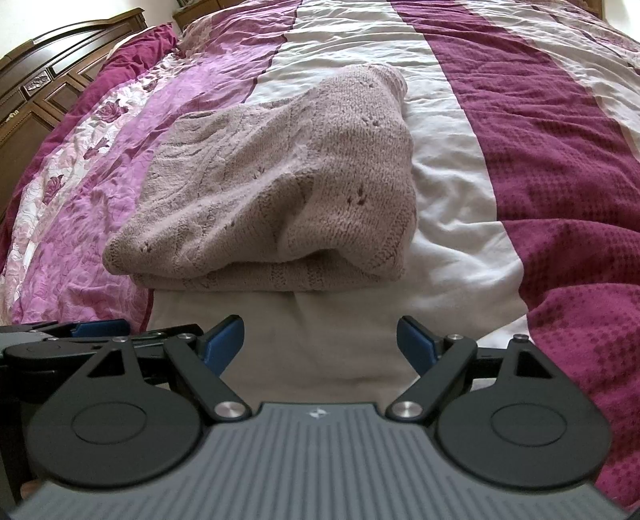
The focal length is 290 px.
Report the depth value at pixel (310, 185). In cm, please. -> 14.2
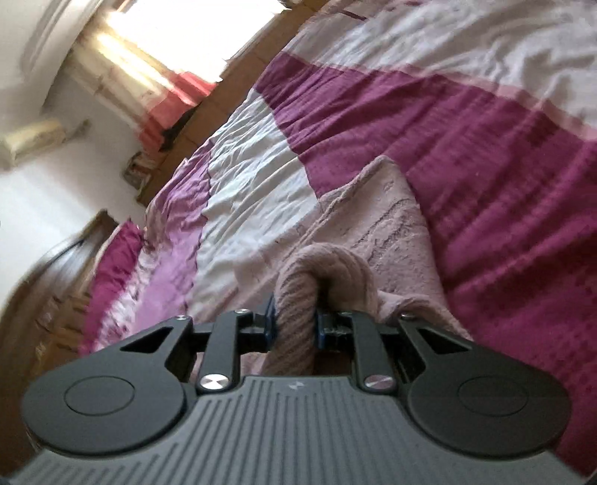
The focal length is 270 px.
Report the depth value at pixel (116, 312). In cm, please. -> 88.6
